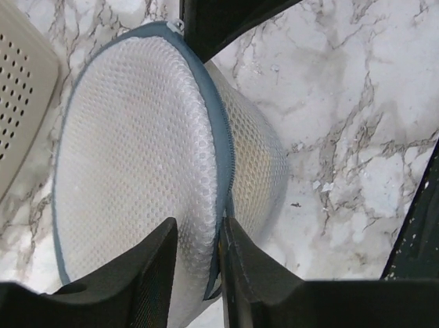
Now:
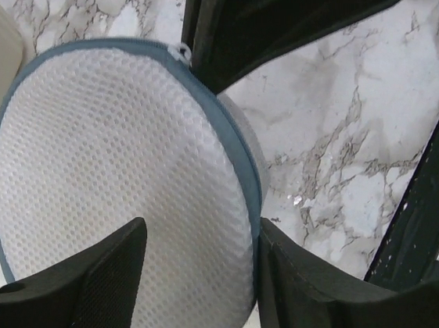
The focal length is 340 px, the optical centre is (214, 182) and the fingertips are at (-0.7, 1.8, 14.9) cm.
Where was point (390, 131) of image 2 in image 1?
[405, 112]
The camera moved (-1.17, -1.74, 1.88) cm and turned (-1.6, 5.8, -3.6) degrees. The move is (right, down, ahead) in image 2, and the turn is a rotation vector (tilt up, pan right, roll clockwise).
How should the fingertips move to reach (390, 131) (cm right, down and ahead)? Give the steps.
Match in image 1: (405, 112)
Lens distortion: small
Without the rotation = (405, 112) rotated by (1.6, -5.8, 3.6) degrees = (367, 116)
Parallax in x = 367 - 390 = -23 px
Pixels from centre = 367 - 214 = 153 px
Depth = (focal length * move right - pixels from centre * move ahead) / parallax = (340 * (-1.17) - 153 * 1.88) / (-23) = (-397.8 - 287.64) / (-23) = -685.44 / (-23) = 29.8 cm
Right of the camera ~ 15.6 cm
Down from the camera ~ -4.5 cm
Offset = (right, down, depth) - fingertips = (15.6, -4.5, 29.8) - (-0.7, 1.8, 14.9) = (16.3, -6.3, 14.9) cm
Between the fingers? no
